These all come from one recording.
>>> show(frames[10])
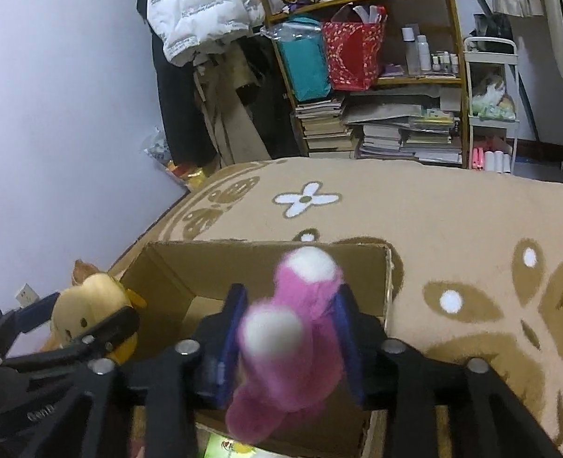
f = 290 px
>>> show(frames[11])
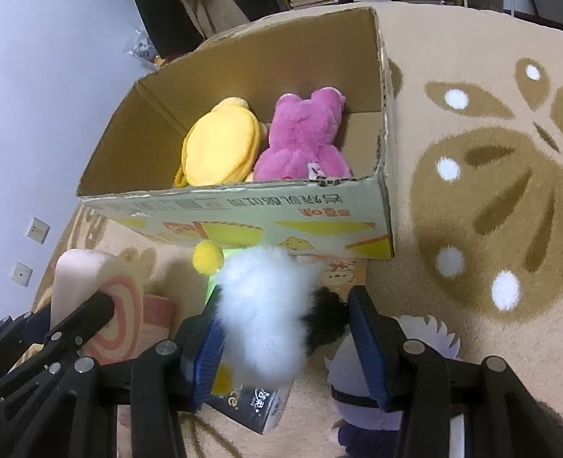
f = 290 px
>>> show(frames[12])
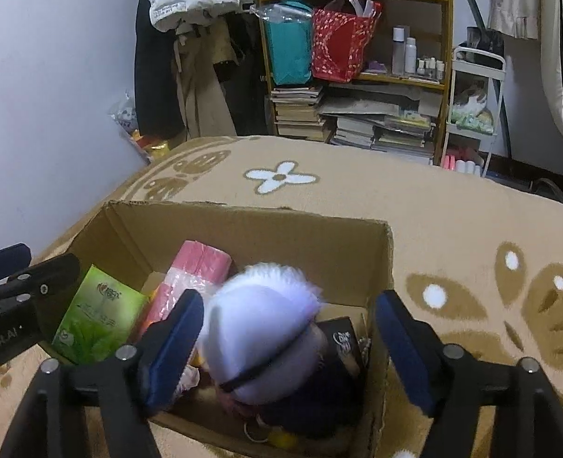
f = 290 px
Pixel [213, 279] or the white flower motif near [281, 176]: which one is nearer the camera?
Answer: pixel [213, 279]
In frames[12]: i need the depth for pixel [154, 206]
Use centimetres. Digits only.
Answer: 22.1
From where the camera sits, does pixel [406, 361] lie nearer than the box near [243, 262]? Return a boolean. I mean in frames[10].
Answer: true
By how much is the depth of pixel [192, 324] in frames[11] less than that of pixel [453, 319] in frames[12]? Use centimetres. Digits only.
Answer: 13.7
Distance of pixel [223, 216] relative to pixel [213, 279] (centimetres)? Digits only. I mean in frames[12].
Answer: 5.0
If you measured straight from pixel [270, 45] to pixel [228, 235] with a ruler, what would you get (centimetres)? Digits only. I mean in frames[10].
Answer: 102.4
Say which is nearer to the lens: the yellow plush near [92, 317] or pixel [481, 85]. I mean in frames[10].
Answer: yellow plush near [92, 317]
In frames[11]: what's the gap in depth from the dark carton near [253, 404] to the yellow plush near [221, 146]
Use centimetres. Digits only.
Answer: 7.4
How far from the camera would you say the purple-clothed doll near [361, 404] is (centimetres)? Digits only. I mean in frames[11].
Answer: 13.0
